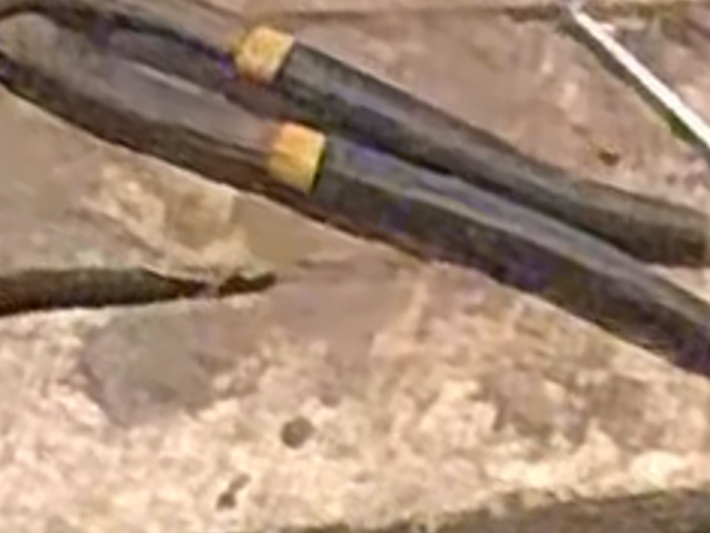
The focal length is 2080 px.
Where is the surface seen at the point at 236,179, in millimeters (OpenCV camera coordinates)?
(-26, -19, 464)

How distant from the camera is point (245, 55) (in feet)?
1.522

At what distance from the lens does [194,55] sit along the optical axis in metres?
0.463

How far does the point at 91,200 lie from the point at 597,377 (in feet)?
0.385

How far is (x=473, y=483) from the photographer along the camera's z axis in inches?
17.22

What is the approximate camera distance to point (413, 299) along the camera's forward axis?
0.458m

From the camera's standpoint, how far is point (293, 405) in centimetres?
44.6

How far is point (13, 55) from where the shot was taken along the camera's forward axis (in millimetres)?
465

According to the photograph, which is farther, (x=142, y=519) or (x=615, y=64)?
(x=615, y=64)

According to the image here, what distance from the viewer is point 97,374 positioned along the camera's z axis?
0.448 metres

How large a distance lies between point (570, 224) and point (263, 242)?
0.222ft

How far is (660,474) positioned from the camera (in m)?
0.440

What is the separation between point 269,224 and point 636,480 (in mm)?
99

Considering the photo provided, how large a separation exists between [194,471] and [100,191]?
0.068 m

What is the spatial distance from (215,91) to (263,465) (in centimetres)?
8.4

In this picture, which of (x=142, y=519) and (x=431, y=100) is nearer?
(x=142, y=519)

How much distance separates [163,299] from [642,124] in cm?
11.8

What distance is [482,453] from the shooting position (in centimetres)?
44.1

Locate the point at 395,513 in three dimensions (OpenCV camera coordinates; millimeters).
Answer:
(9, 52, 436)

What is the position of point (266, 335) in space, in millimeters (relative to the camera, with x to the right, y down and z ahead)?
(-19, 15, 453)
